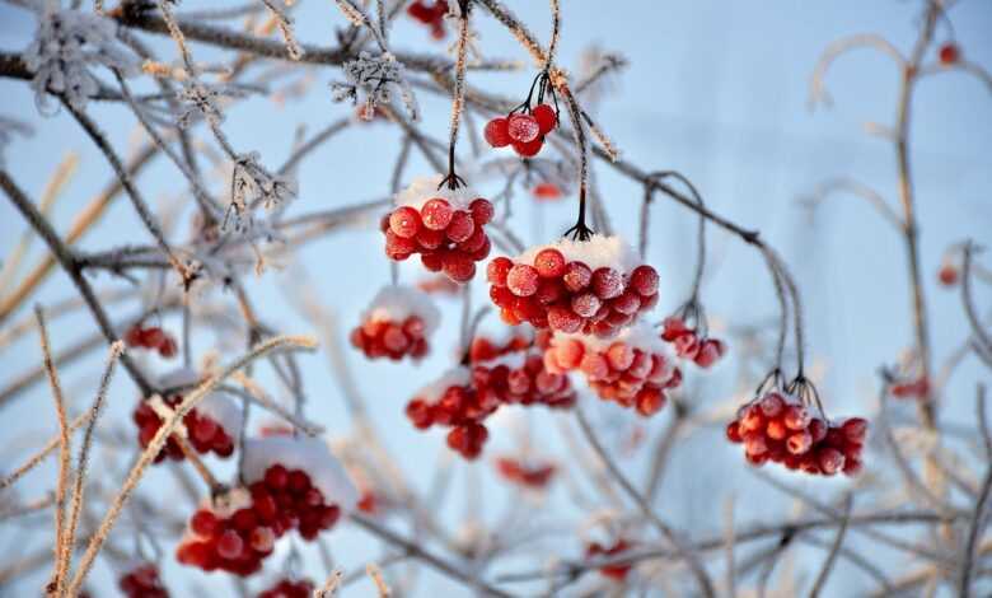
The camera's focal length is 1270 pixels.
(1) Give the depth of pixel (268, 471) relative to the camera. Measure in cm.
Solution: 45.6 cm.
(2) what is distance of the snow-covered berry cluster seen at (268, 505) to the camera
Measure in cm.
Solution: 44.9 cm.
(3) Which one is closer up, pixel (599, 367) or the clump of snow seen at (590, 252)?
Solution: The clump of snow seen at (590, 252).
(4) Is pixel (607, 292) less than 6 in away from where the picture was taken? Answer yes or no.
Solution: No.
